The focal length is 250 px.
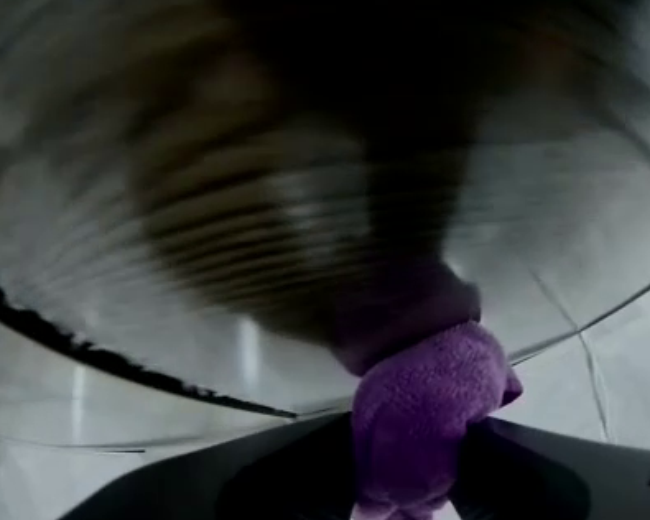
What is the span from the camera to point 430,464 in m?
0.057

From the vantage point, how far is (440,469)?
5.6 centimetres

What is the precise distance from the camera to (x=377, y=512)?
2.52 inches

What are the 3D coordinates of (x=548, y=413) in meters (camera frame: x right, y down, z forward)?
(0.427, 0.303, 0.301)

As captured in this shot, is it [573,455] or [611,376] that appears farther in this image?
[611,376]

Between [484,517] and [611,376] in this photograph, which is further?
[611,376]

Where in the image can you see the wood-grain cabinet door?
[257, 120]

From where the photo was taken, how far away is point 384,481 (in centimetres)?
6.2

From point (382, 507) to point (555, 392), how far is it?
543 millimetres

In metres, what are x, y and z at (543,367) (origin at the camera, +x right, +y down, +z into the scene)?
(0.446, 0.220, 0.354)

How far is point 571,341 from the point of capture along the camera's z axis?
1.214 ft

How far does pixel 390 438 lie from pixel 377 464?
0.011 meters

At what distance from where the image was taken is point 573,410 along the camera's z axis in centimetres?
28.8

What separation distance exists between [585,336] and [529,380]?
0.227 metres

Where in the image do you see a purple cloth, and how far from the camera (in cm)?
(425, 397), 6.5 cm

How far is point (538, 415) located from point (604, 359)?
0.265 m

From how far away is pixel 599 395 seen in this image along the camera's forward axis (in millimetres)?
282

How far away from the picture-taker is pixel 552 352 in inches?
14.47
